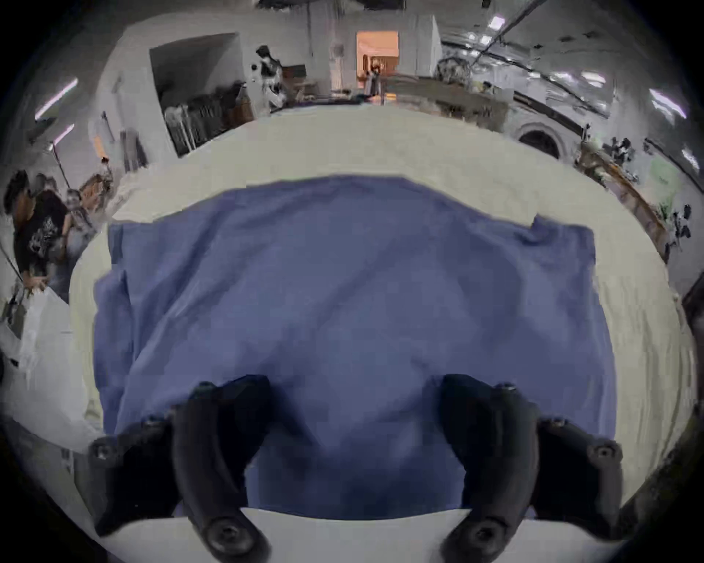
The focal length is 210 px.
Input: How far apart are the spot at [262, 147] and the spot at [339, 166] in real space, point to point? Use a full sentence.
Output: A string stretched from the spot at [262, 147] to the spot at [339, 166] would measure 7.0 inches.
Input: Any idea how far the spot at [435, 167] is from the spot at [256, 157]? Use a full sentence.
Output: Taking depth into account, the spot at [435, 167] and the spot at [256, 157] are 9.8 inches apart.
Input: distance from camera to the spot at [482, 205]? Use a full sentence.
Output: In this image, the depth of the spot at [482, 205] is roughly 6.9 inches.
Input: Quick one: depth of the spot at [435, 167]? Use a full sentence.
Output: The distance from the camera to the spot at [435, 167] is 8.7 inches.
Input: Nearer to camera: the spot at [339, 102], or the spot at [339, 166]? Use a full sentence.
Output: Between the spot at [339, 102] and the spot at [339, 166], the one that comes first in depth is the spot at [339, 166].
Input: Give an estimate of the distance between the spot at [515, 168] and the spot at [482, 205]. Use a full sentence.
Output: As the crow flies, the spot at [515, 168] to the spot at [482, 205] is 9.1 inches.
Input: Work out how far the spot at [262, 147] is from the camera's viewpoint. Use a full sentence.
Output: The spot at [262, 147] has a depth from the camera of 11.0 inches.
